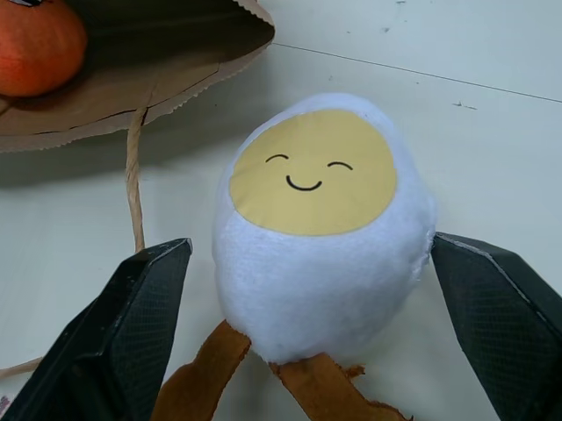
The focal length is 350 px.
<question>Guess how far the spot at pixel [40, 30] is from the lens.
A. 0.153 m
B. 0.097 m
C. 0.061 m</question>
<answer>A. 0.153 m</answer>
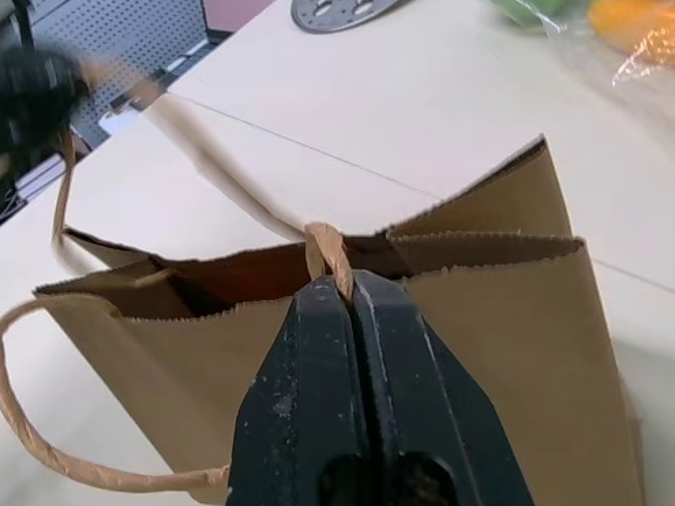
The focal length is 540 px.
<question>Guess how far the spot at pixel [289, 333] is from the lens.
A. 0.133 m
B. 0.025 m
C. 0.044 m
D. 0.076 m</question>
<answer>D. 0.076 m</answer>
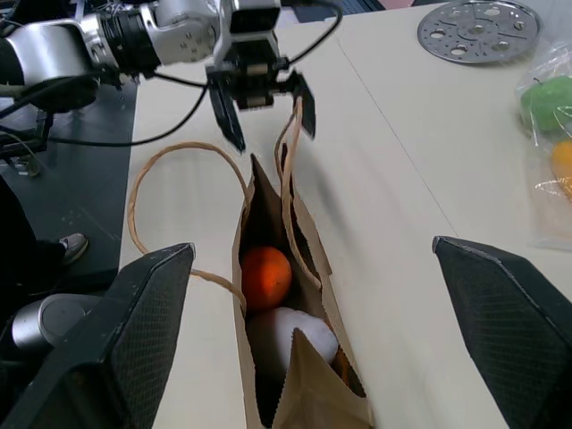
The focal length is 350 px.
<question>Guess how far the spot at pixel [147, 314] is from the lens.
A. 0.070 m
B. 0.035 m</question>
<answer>A. 0.070 m</answer>
